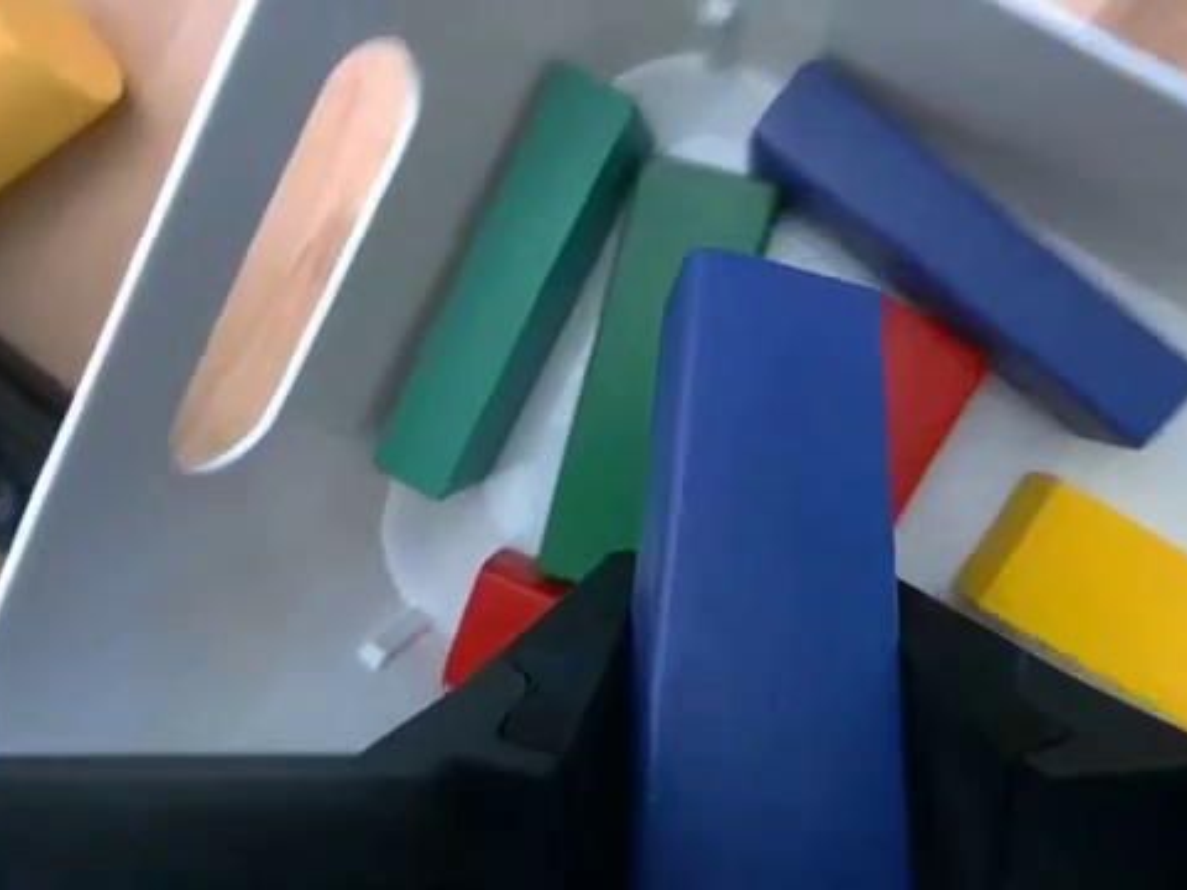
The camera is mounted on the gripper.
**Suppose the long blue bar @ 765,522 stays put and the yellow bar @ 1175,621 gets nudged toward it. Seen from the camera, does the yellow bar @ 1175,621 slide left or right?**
Left.

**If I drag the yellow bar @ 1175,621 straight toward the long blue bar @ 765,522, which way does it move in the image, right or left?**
Left.

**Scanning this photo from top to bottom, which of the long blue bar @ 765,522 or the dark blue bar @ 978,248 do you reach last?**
The long blue bar.

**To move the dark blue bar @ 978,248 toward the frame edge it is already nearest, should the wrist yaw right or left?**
Left.

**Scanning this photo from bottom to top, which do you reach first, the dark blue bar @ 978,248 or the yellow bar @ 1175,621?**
The yellow bar.

